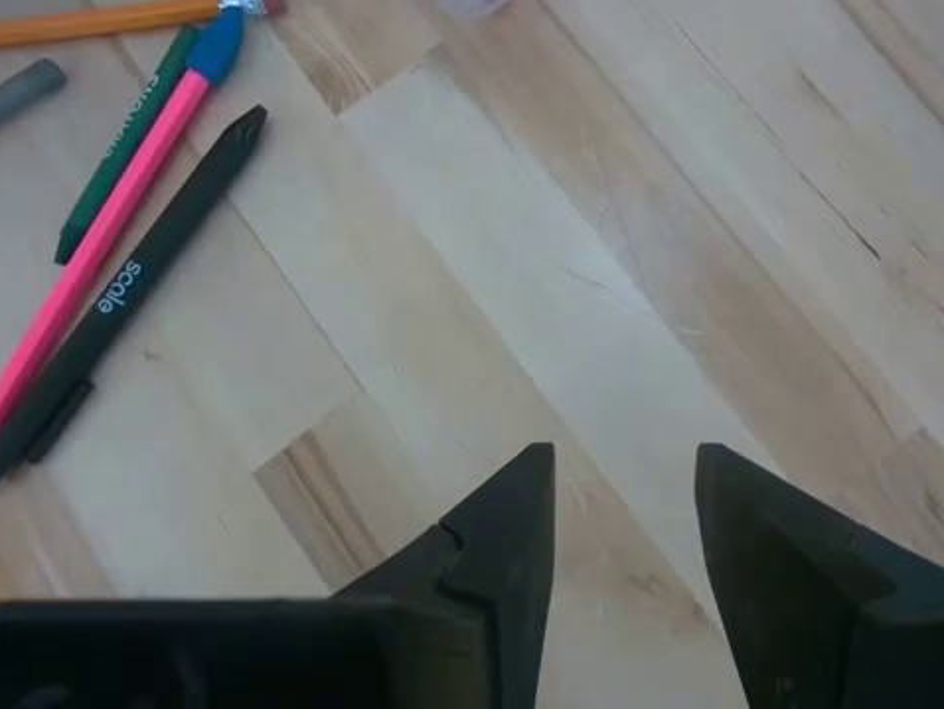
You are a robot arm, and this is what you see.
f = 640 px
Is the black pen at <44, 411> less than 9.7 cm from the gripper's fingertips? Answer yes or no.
No.
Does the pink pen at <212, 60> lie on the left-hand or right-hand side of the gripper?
left
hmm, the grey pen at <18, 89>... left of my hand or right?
left
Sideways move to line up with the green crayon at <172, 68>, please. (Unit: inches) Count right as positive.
-5.5
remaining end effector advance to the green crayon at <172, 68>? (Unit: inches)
5.3
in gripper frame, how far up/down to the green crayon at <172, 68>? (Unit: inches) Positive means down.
-2.8
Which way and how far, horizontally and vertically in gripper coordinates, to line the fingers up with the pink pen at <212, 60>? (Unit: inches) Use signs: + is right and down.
(-5.0, -2.9)
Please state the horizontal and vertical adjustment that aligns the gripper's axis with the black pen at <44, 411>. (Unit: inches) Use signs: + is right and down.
(-6.8, 1.2)
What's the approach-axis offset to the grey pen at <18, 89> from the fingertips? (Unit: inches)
5.3
